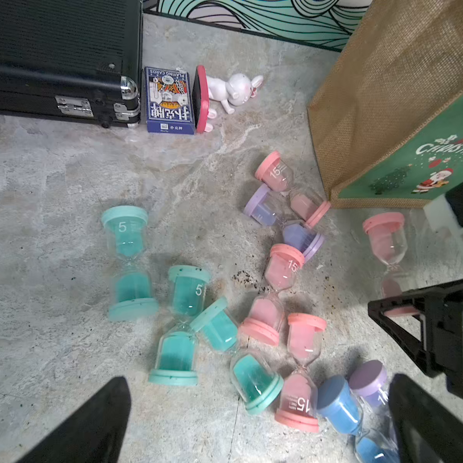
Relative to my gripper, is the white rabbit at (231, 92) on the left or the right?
left
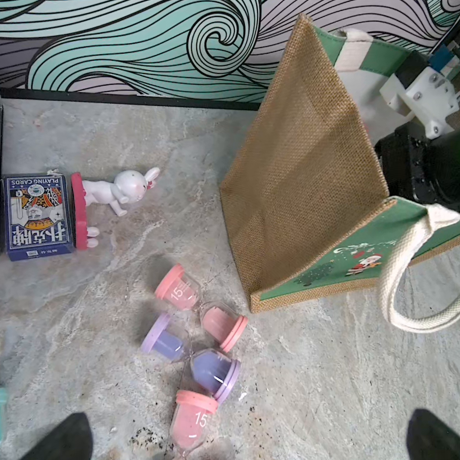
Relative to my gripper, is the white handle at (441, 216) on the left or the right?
right
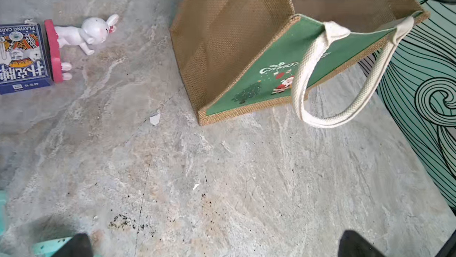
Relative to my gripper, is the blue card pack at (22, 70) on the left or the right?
left
